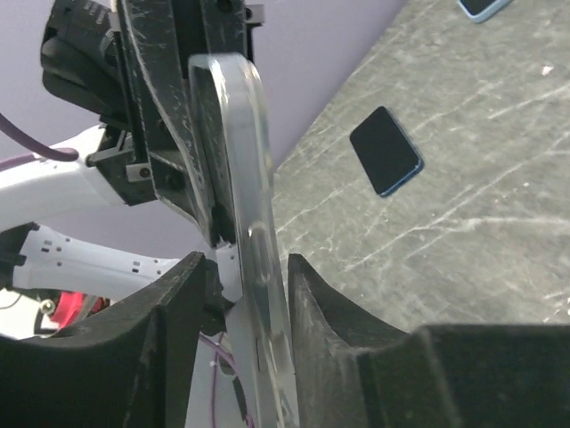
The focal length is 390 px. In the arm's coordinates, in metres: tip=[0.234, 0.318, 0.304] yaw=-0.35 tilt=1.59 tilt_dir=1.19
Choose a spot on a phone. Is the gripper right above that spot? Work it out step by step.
Phone: pixel (390, 160)
Going straight down, the gripper lands at: (544, 406)
Gap right in the image: about -0.044 m
Gap up in the image: about 0.314 m
Image right, in the arm's axes = (cos(yaw), sin(yaw)) = (cos(-0.35), sin(-0.35)) = (0.939, -0.343)
Image up, in the arm's axes = (-sin(yaw), cos(yaw)) = (0.343, 0.939)
Move = gap right * image right + gap up * image up = -0.044 * (0.939, -0.343) + 0.314 * (0.343, 0.939) = (0.066, 0.310) m
New position = tip + move = (0.234, 0.318) + (0.066, 0.310) = (0.300, 0.628) m
Length of the move = sqrt(0.066^2 + 0.310^2) = 0.317 m
Lined up (within 0.02 m)? 0.317 >= 0.02, so no
